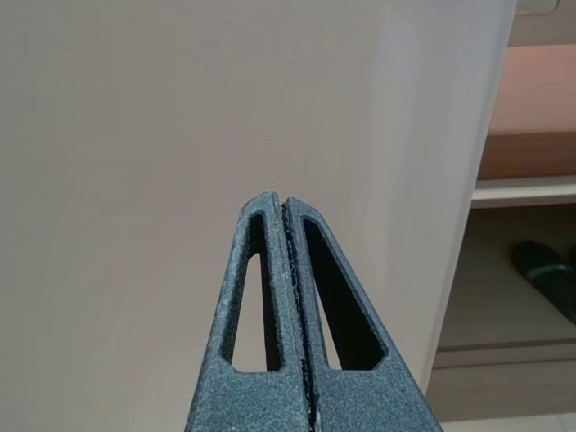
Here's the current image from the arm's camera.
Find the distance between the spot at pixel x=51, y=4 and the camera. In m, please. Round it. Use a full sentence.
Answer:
Looking through the camera, the spot at pixel x=51, y=4 is about 0.44 metres away.
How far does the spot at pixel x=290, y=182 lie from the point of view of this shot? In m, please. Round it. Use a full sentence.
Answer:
The spot at pixel x=290, y=182 is at a depth of 0.54 metres.
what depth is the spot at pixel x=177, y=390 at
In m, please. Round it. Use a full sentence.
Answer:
Looking through the camera, the spot at pixel x=177, y=390 is about 0.71 metres away.
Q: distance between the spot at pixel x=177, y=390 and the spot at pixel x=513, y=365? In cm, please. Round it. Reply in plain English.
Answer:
Straight-line distance, the spot at pixel x=177, y=390 to the spot at pixel x=513, y=365: 75 centimetres.
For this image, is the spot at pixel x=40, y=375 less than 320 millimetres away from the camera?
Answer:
Nope
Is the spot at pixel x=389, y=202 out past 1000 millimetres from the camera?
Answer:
Nope
